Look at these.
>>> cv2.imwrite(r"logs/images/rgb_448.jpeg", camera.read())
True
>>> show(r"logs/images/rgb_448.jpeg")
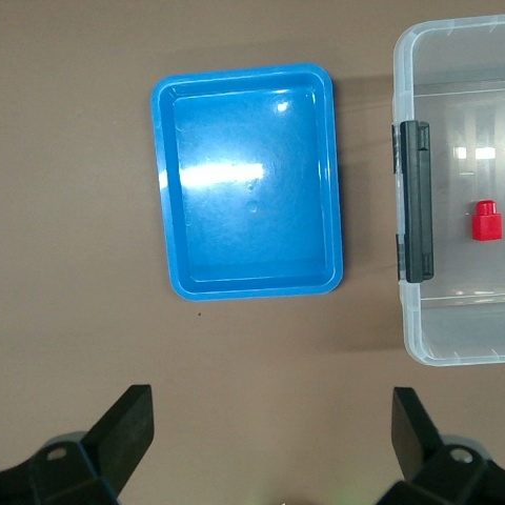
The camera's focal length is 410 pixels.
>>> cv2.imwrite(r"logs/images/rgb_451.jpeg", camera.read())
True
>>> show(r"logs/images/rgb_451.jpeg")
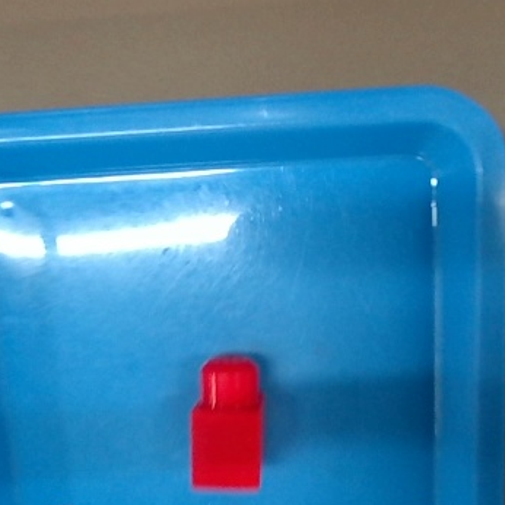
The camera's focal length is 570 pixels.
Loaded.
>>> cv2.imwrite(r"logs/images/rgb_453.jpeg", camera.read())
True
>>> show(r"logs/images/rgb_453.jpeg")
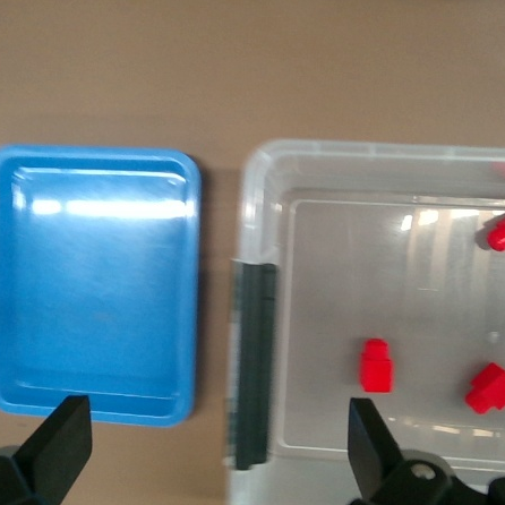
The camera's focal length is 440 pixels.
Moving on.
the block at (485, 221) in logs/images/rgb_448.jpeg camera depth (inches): 23.0
